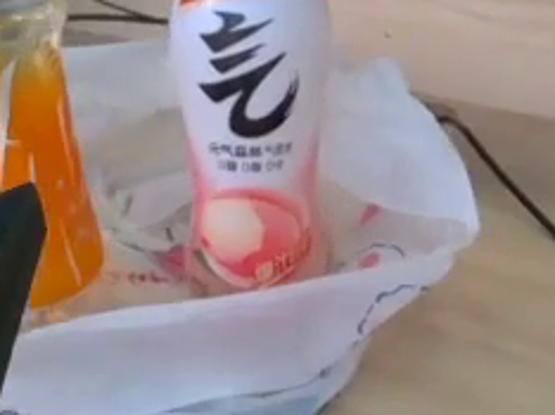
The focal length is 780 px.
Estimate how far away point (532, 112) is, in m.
0.585
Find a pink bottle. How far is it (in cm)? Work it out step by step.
Location: (252, 36)
Edges: (174, 74), (326, 74)
Span in the image = 326 - 174 = 152 px
Real span: about 5.7 cm
Distance from the camera = focal length * real span / span in the image = 780 * 5.7 / 152 = 29.2 cm
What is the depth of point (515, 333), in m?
0.367
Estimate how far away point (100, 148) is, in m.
0.442
